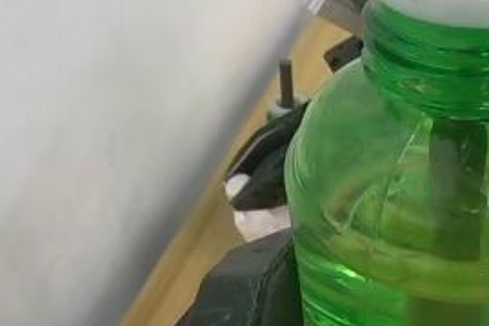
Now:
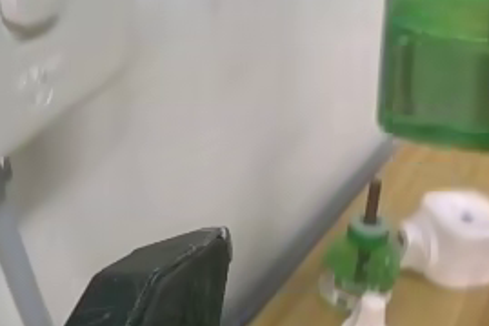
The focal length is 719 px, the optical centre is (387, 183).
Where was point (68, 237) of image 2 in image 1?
out of view
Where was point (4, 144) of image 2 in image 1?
out of view
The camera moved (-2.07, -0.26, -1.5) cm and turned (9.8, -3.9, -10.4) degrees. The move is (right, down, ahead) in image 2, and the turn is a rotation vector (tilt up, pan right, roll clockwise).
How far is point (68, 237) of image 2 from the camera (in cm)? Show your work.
Same point in image 1: out of view, so can't triangulate
Depth by eye ≈ 25.0 cm
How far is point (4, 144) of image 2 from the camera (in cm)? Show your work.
Same point in image 1: out of view, so can't triangulate
Depth by eye ≈ 15.6 cm
